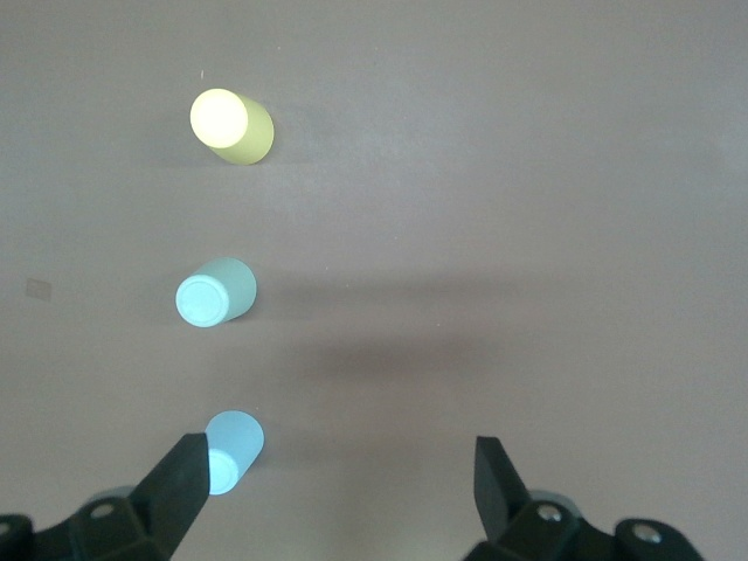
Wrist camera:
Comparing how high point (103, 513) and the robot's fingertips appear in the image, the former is lower.
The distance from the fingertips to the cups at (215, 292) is 0.35 m.
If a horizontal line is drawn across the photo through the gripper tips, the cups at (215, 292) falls above it.
